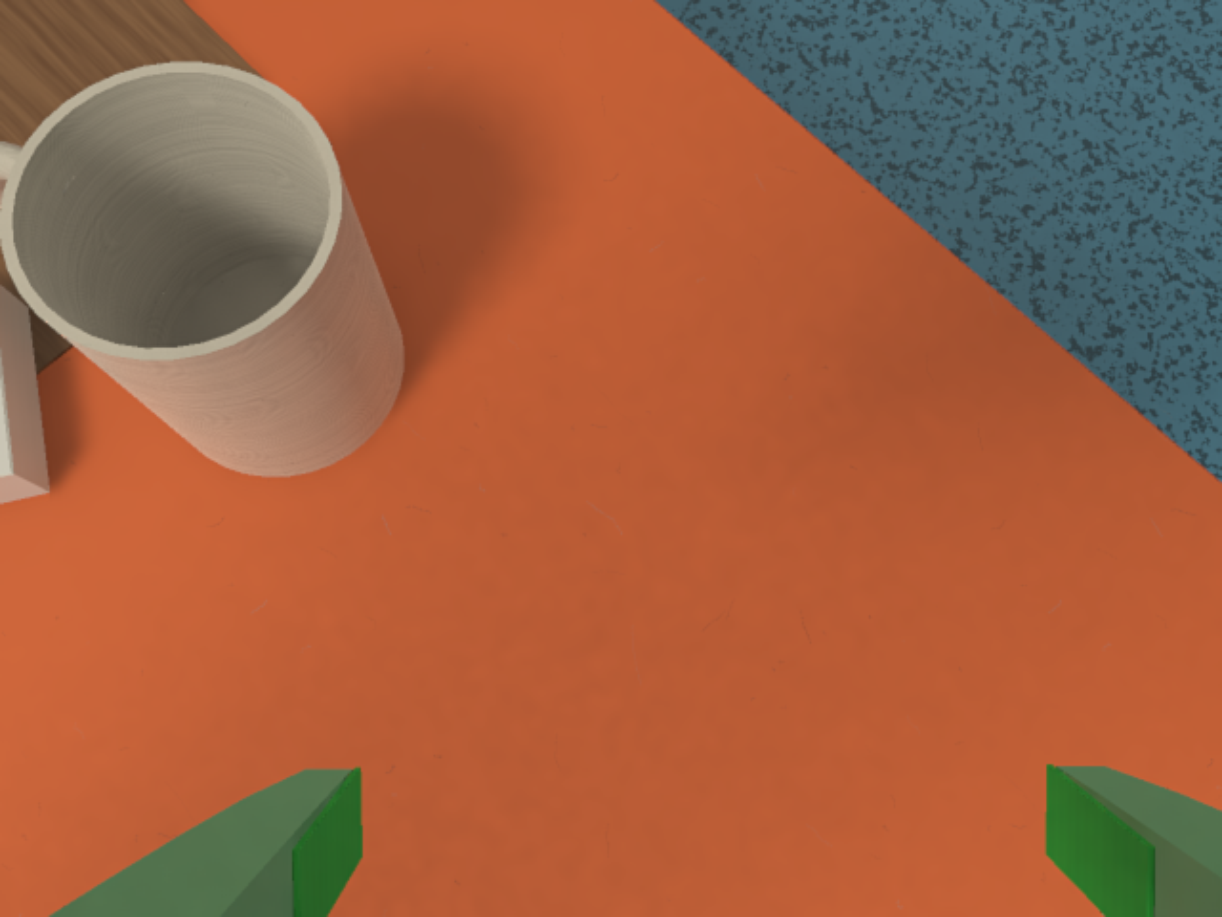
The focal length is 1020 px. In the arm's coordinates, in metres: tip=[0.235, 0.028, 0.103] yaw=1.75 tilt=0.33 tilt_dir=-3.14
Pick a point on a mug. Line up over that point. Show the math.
Mug: pixel (199, 256)
Going straight down, the gripper lands at: (617, 776)
Error right in the image ≈ -0.141 m
Error up in the image ≈ 0.167 m
Image right, in the arm's axes = (cos(yaw), sin(yaw)) = (cos(1.75), sin(1.75)) = (-0.178, 0.984)
Image up, in the arm's axes = (-sin(yaw), cos(yaw)) = (-0.984, -0.178)
Move = error right * image right + error up * image up = -0.141 * (-0.178, 0.984) + 0.167 * (-0.984, -0.178) = (-0.139, -0.168) m
Goal = tip + move = (0.235, 0.028) + (-0.139, -0.168) = (0.096, -0.140) m
Distance to move = sqrt((-0.139)^2 + (-0.168)^2) = 0.218 m
Lined up before the move (within 0.02 m)? 0.218 >= 0.02, so no
